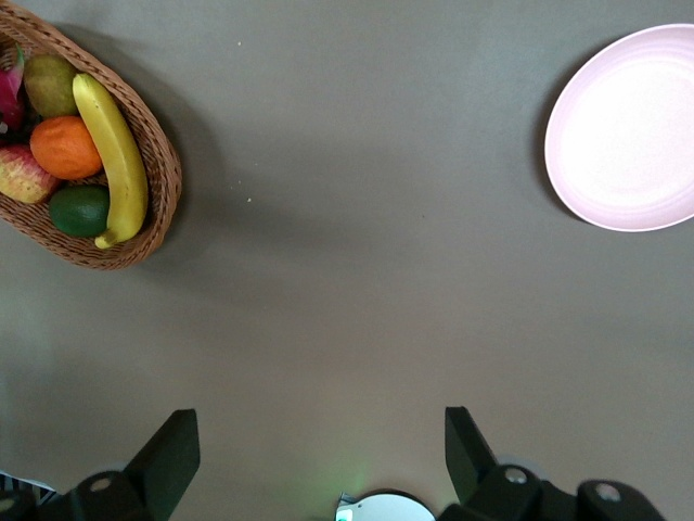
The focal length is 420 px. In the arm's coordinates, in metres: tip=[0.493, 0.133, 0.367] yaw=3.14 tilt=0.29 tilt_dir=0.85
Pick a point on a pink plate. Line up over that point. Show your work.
Pink plate: at (620, 129)
Where the gripper would land: (395, 213)
Error right in the image: about 0.234 m
Error up in the image: about 0.096 m
Image right, in the arm's axes = (cos(yaw), sin(yaw)) = (cos(3.14), sin(3.14)) = (-1.000, 0.002)
Image up, in the arm's axes = (-sin(yaw), cos(yaw)) = (-0.002, -1.000)
Move = error right * image right + error up * image up = 0.234 * (-1.000, 0.002) + 0.096 * (-0.002, -1.000) = (-0.234, -0.096) m
Goal = tip + move = (0.493, 0.133) + (-0.234, -0.096) = (0.259, 0.037) m
Distance to move = sqrt((-0.234)^2 + (-0.096)^2) = 0.253 m
Lined up to begin with (within 0.02 m)? 0.253 >= 0.02, so no
